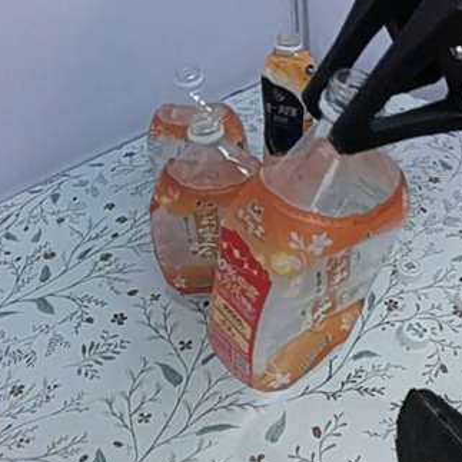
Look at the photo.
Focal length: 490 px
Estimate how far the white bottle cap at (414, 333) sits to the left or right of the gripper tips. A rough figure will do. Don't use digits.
Right: twenty-one centimetres
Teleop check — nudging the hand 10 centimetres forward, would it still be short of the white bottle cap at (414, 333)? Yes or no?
Yes
